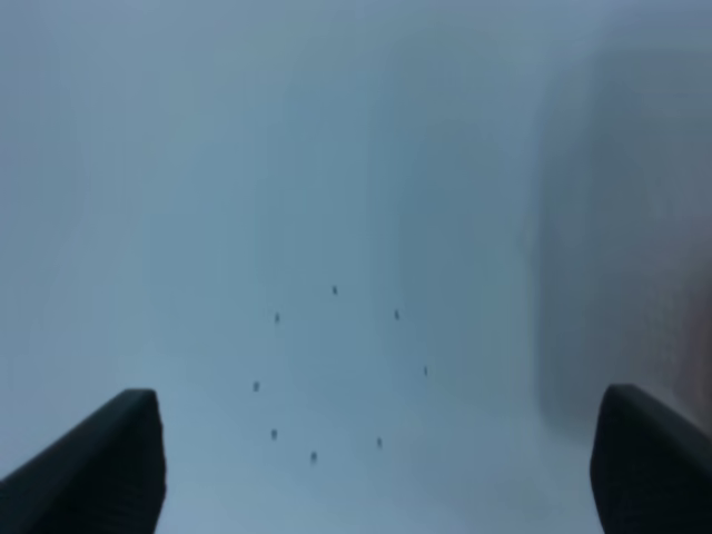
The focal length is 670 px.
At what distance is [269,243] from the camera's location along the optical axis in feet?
1.068

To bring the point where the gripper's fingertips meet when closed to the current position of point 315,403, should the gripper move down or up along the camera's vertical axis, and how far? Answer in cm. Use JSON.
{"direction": "down", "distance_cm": 3.7}

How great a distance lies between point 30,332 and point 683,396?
33.1cm

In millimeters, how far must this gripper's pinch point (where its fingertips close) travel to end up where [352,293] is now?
211

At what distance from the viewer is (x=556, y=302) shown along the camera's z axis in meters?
0.345

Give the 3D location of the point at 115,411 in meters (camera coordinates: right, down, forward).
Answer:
(-0.041, 0.023, 0.113)

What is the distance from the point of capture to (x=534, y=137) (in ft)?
1.083

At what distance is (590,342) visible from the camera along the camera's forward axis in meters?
0.351

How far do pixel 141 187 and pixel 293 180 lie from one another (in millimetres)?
70

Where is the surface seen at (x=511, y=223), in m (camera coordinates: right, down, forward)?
(0.074, -0.024, 0.336)

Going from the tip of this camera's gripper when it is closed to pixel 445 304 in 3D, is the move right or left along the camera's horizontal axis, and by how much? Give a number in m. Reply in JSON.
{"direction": "right", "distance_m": 0.039}

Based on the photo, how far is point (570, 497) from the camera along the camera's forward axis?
1.195 ft

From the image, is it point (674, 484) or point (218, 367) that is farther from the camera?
point (218, 367)

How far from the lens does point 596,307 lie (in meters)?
0.348

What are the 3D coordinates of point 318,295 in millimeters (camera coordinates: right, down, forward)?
(-21, 12, 332)

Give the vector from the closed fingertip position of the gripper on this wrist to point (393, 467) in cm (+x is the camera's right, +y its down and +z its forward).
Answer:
(1.3, 7.2, 22.8)

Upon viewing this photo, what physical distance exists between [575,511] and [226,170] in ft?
0.838

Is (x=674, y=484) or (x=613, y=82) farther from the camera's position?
(x=613, y=82)

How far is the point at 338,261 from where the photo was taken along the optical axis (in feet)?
1.084

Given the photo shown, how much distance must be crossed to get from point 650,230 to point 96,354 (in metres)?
0.280

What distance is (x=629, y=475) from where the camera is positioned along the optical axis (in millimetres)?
103

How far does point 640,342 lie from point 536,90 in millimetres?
140

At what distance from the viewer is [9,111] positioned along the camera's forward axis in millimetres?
306

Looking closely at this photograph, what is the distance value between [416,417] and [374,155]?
135 mm
